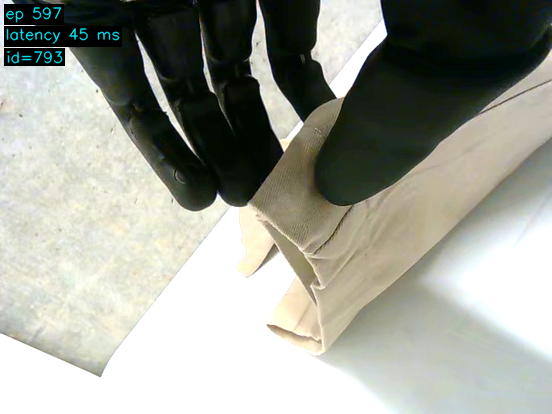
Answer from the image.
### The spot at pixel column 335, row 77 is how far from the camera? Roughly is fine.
It's roughly 0.74 m from the lens.

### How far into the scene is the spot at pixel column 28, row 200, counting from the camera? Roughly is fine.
That's 0.57 m.

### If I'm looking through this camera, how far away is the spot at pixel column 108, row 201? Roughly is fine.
Somewhere near 0.61 m.

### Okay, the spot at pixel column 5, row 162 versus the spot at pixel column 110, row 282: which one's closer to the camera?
I'd say the spot at pixel column 5, row 162.

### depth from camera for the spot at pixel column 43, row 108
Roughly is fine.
Estimated at 0.55 m.

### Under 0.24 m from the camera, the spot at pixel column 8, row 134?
no

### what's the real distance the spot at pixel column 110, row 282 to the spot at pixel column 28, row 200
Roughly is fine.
I get 0.20 m.

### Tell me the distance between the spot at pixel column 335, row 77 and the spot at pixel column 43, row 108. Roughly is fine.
The distance is about 0.56 m.

